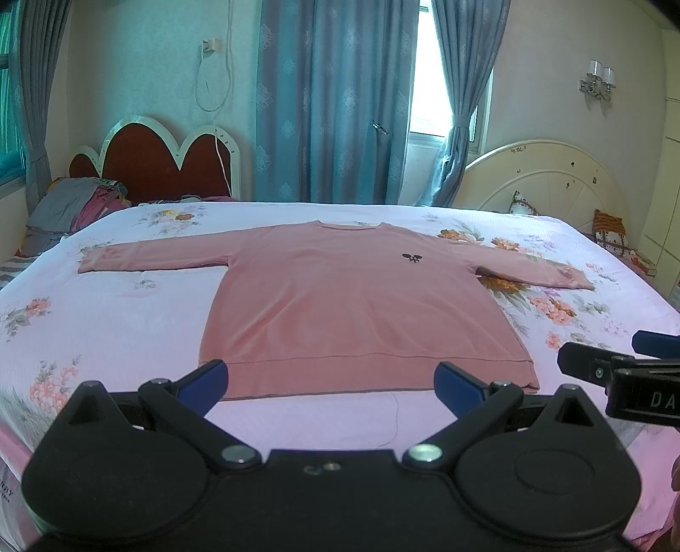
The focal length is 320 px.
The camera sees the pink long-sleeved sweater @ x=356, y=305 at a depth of 0.49 meters.
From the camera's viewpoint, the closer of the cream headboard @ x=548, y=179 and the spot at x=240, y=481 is the spot at x=240, y=481.
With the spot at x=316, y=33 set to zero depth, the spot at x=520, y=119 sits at 0.25 meters.
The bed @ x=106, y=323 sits 0.40 meters from the camera.
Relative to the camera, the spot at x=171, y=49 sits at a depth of 1.30 meters.
